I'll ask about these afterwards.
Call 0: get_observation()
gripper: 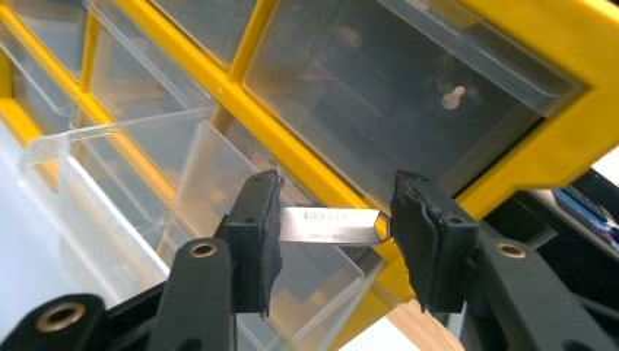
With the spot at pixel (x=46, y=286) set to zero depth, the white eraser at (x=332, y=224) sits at -154 mm.
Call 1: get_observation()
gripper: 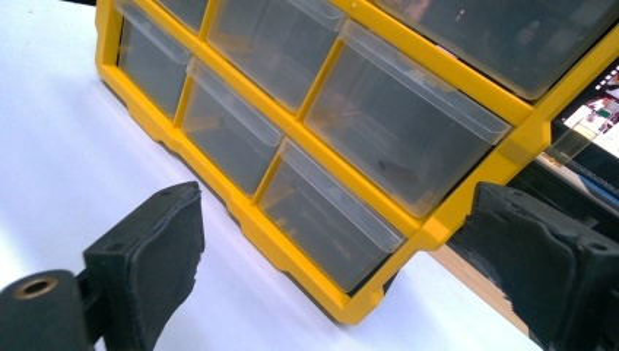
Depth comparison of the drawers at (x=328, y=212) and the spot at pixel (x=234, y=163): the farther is the spot at pixel (x=234, y=163).
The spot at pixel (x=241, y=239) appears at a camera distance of 288 mm.
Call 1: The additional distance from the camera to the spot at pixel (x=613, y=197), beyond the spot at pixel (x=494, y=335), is 726 mm.
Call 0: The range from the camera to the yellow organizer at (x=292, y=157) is 153 mm.
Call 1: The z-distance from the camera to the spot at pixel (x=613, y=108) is 1159 mm.
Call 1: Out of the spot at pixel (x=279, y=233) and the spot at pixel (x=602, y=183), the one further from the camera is the spot at pixel (x=602, y=183).
